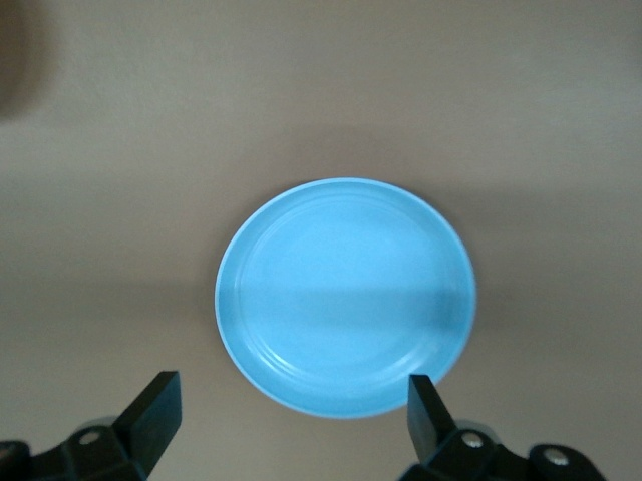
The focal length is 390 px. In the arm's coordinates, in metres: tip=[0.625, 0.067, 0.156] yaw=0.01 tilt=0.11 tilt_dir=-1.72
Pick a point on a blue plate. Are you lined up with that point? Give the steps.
Blue plate: at (344, 296)
Where the gripper would land: (311, 273)
Offset right in the image ≈ 0.027 m
Offset up in the image ≈ -0.019 m
Image right, in the arm's axes = (cos(yaw), sin(yaw)) = (cos(0.01), sin(0.01)) = (1.000, 0.010)
Image up, in the arm's axes = (-sin(yaw), cos(yaw)) = (-0.010, 1.000)
Move = offset right × image right + offset up × image up = 0.027 × (1.000, 0.010) + (-0.019) × (-0.010, 1.000) = (0.027, -0.019) m
Goal = tip + move = (0.625, 0.067) + (0.027, -0.019) = (0.652, 0.048) m
Length of the move = √(0.027² + (-0.019)²) = 0.033 m
Lined up (within 0.02 m)? 0.033 ≥ 0.02, so no
